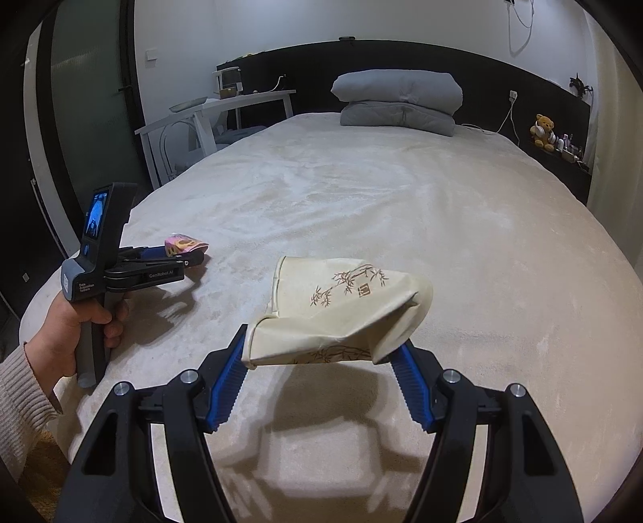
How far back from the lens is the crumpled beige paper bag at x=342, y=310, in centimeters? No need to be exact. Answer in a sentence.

The camera sees the crumpled beige paper bag at x=342, y=310 at a depth of 10cm.

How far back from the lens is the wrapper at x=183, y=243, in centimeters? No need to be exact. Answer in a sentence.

The camera sees the wrapper at x=183, y=243 at a depth of 28cm.

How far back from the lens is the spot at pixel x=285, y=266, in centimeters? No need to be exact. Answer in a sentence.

The camera sees the spot at pixel x=285, y=266 at a depth of 14cm.

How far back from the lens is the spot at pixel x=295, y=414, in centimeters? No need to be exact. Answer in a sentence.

The camera sees the spot at pixel x=295, y=414 at a depth of 16cm.

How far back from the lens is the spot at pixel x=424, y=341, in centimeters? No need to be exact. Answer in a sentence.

The camera sees the spot at pixel x=424, y=341 at a depth of 20cm.

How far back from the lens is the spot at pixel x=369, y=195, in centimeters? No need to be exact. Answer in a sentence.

The camera sees the spot at pixel x=369, y=195 at a depth of 41cm.

